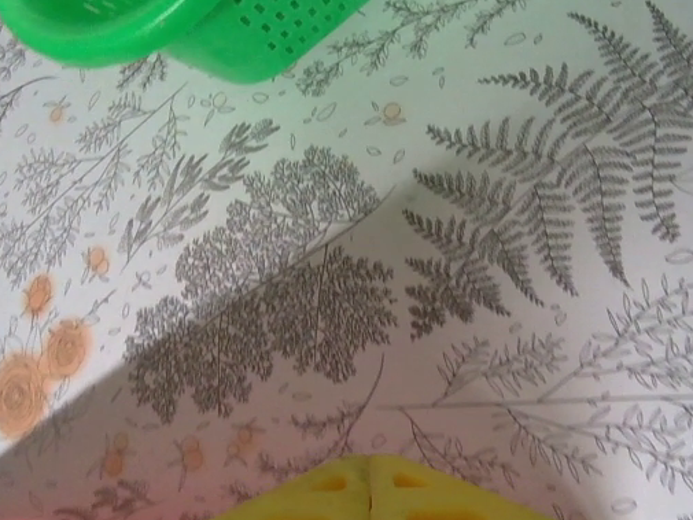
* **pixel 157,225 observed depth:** 0.279 meters
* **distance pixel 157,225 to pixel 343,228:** 0.104 meters
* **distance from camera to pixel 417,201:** 0.228 meters
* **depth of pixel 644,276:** 0.190 meters
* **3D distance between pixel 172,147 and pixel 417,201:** 0.138 meters
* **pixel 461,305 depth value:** 0.213 meters
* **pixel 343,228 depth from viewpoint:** 0.238 meters
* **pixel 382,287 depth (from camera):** 0.227 meters
